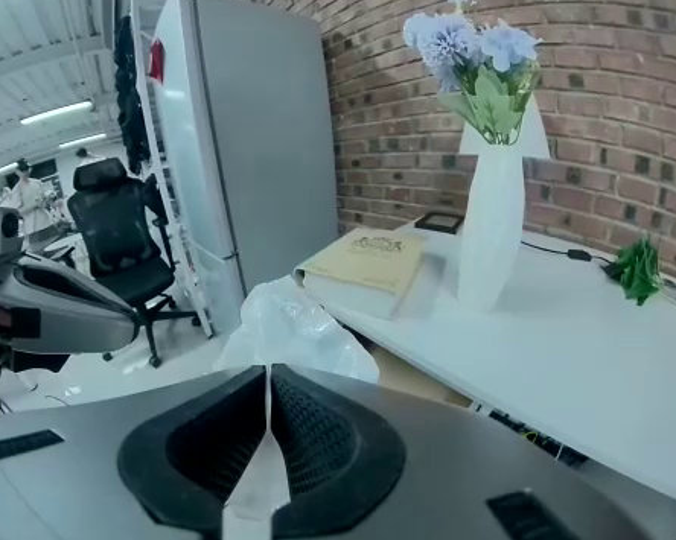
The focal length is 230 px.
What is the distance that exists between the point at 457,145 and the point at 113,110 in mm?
4275

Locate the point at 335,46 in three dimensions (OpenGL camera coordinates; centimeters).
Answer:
(4.7, 88.9, -70.3)

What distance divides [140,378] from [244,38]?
1599mm

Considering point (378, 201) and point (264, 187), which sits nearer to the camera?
point (264, 187)

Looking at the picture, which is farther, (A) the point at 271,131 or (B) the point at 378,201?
(B) the point at 378,201

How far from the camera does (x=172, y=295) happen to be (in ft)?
5.043

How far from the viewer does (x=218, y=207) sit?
23.07 inches

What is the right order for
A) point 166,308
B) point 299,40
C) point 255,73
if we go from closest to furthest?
point 255,73, point 299,40, point 166,308

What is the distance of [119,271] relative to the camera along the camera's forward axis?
3.420 feet

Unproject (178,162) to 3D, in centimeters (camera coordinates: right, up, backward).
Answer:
(-55.8, 39.3, -64.4)

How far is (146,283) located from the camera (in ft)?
3.157

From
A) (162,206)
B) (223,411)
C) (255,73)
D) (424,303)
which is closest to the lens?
(223,411)

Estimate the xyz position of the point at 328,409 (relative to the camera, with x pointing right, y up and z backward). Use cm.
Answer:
(-0.2, -4.8, -7.4)

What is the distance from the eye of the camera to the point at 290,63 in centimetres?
59.8

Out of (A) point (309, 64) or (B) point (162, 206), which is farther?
(B) point (162, 206)

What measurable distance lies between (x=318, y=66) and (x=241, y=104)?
0.394 metres

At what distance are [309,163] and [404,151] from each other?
34.2cm

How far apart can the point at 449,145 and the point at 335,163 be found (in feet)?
1.598

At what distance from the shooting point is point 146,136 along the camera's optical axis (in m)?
0.702

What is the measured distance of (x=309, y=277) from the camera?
36.0 cm

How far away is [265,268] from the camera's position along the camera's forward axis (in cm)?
78.5

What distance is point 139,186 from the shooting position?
3.412ft

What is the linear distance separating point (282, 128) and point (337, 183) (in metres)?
0.403
